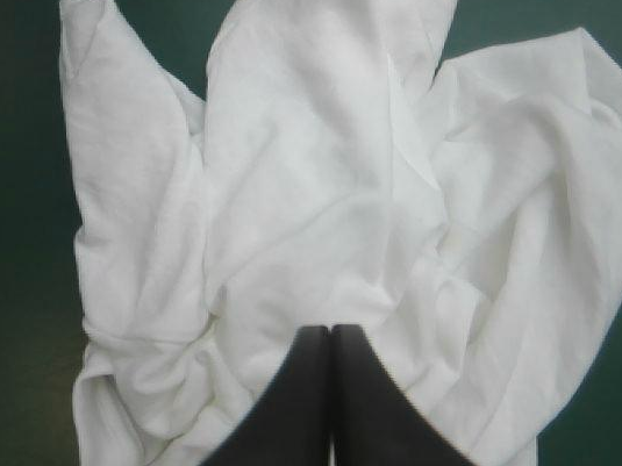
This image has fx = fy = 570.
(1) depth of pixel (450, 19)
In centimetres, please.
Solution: 25.3 cm.
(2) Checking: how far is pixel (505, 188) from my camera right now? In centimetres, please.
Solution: 25.3 cm.
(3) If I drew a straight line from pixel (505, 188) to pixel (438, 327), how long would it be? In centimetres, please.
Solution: 6.8 cm.
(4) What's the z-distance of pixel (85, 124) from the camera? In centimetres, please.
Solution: 23.7 cm.
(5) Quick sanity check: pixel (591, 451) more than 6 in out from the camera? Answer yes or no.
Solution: Yes.
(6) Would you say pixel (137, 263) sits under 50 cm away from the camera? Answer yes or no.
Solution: Yes.
